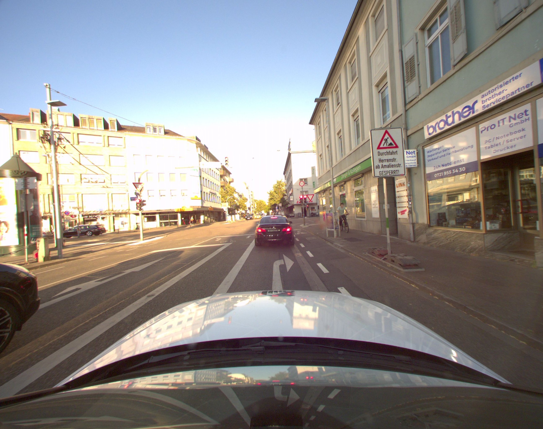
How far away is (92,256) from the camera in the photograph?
399 inches

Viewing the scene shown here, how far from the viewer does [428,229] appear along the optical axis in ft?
22.1

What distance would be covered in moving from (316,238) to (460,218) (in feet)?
19.4

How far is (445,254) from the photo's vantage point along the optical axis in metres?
5.35

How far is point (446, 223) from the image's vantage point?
644cm

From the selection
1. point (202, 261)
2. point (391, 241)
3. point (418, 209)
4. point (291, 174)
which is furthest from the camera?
point (291, 174)

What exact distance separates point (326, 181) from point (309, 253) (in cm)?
1273

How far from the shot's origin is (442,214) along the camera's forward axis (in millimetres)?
6695

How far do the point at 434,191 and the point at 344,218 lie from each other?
19.6 feet

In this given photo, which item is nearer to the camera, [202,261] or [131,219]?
[202,261]

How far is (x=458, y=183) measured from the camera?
7219 millimetres

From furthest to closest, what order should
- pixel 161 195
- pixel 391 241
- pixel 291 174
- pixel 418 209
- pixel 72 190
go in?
pixel 291 174 → pixel 161 195 → pixel 72 190 → pixel 391 241 → pixel 418 209

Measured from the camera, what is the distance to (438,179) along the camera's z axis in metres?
6.87

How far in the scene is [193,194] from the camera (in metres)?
39.0

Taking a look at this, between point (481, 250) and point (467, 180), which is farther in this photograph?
point (467, 180)

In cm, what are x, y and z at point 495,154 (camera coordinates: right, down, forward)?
(505, -133, 466)

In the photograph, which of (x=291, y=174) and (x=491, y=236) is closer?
(x=491, y=236)

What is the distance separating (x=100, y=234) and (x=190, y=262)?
1096 inches

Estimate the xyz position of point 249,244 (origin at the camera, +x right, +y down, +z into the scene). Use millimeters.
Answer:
(-1306, 1571, 10341)

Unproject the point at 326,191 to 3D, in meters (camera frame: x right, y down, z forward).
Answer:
(4.81, -2.02, 18.93)

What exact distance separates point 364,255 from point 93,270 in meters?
8.31

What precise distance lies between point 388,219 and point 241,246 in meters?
7.18

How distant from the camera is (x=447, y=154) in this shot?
5933mm
